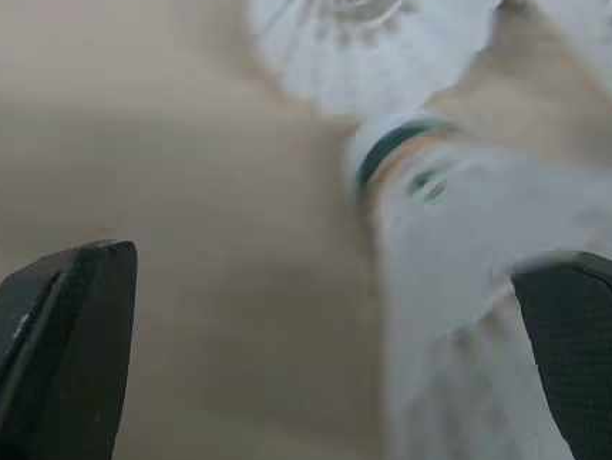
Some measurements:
the spot at (279, 271) depth (from camera)	12.1 centimeters
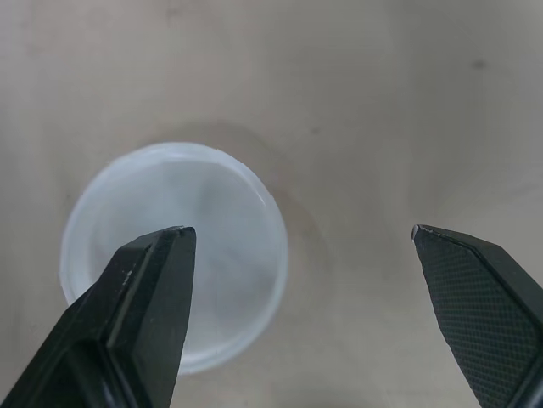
the lid at (220, 280) depth (from camera)	10.4 centimeters
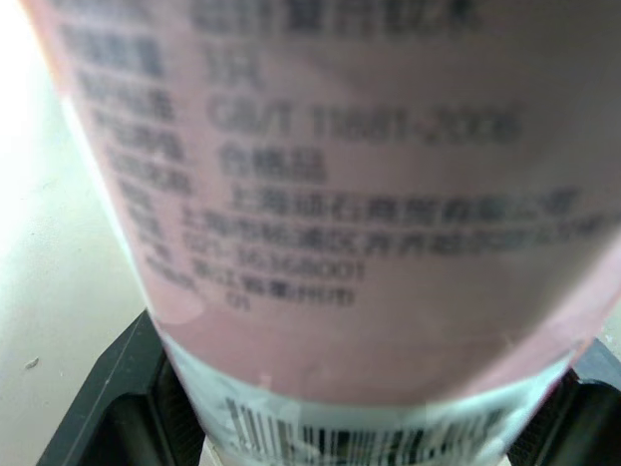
the tube at (344, 193) depth (from camera)	4.1 centimeters
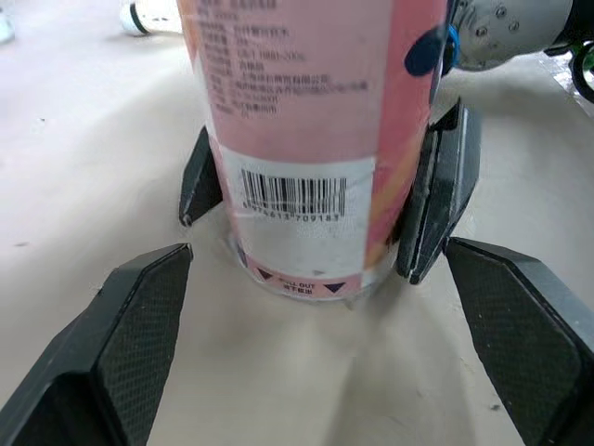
the barcode at (292, 196) depth (from camera)	8.6 centimeters
